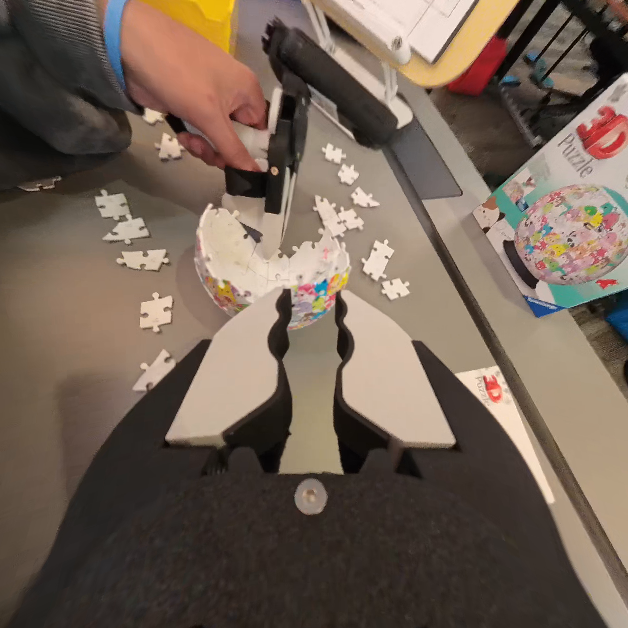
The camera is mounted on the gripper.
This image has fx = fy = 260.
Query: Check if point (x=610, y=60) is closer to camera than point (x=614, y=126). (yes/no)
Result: no
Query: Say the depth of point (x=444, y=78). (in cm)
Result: about 30.7 centimeters
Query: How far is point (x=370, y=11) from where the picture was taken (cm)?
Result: about 30.2 centimeters
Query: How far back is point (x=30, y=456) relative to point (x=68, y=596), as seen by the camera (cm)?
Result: about 16.0 centimeters
